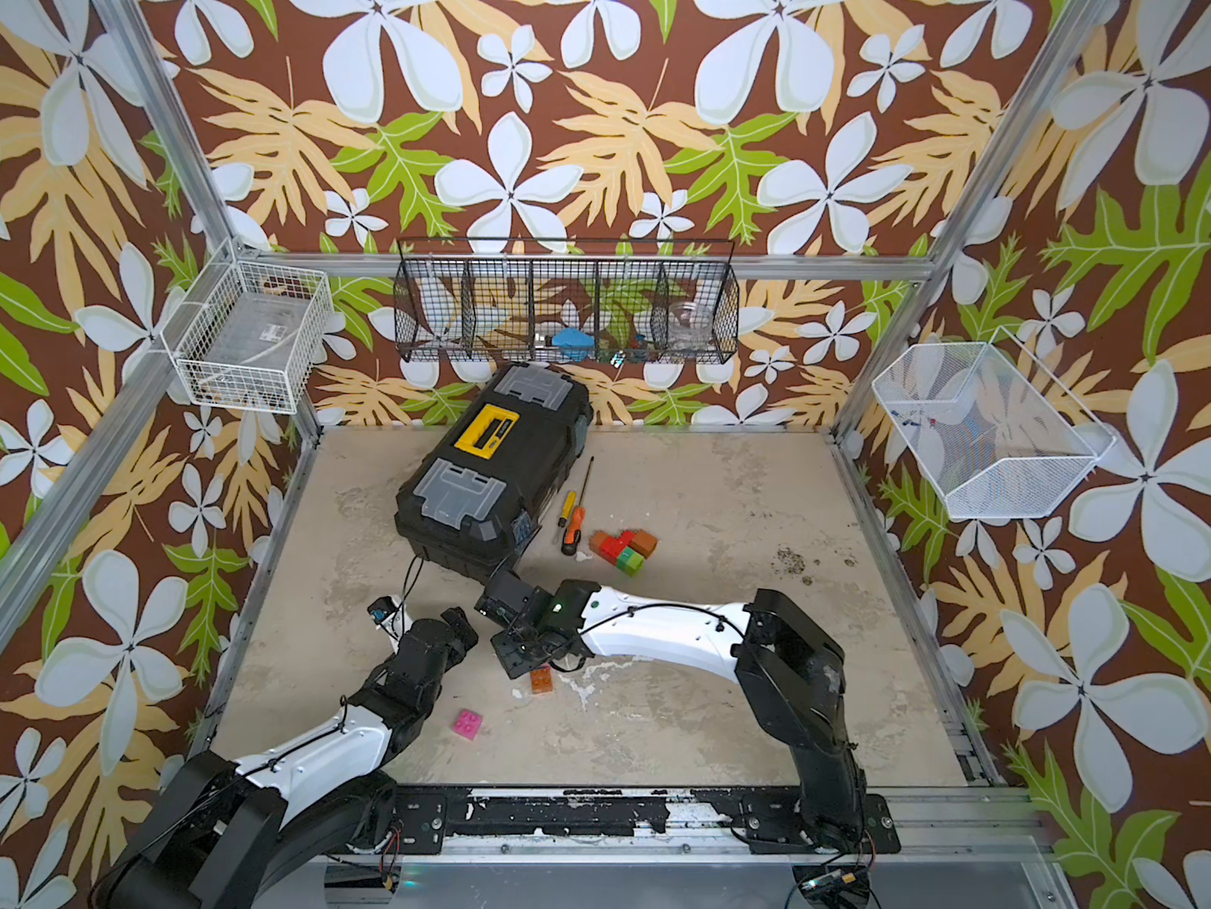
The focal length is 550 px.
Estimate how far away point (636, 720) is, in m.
0.847
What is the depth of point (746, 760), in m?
0.810
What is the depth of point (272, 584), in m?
1.001
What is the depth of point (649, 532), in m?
1.053
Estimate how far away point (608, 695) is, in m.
0.869
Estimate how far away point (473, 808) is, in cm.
77.1
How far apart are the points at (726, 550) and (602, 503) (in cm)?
25.0
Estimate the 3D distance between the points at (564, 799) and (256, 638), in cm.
56.7
